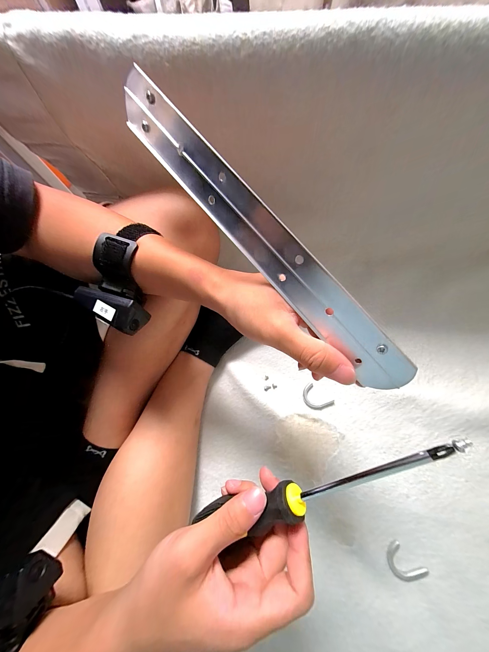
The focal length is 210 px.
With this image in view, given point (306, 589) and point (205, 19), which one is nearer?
point (306, 589)

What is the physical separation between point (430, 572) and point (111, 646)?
14.44 inches

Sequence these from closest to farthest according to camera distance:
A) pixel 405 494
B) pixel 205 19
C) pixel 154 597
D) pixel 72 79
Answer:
pixel 154 597 < pixel 205 19 < pixel 72 79 < pixel 405 494

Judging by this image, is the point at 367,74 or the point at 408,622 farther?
the point at 408,622

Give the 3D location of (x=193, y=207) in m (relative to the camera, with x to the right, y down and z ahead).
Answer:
(-0.062, -0.146, 0.263)

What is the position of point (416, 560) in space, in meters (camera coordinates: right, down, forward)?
(0.221, 0.302, 0.275)

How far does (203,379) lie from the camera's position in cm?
32.5

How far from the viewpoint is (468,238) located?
0.363 meters

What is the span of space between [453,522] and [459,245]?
41.5 centimetres

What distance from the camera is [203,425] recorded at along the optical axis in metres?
0.336

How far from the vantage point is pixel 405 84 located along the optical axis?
19.6 cm

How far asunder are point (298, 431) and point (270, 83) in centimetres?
40.2

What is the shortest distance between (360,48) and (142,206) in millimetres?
250

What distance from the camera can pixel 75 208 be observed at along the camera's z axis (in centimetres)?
20.8

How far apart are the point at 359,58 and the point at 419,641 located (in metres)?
0.617

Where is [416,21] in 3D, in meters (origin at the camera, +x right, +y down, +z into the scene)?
(0.136, -0.240, 0.168)

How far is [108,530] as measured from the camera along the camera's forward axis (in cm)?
22.5

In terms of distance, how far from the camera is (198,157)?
0.144m

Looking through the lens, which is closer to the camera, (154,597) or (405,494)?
(154,597)

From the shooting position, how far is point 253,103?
20.7 centimetres

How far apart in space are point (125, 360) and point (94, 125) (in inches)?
10.99

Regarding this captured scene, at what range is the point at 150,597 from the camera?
0.126 meters

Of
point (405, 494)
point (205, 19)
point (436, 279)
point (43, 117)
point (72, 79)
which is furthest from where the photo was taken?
point (436, 279)
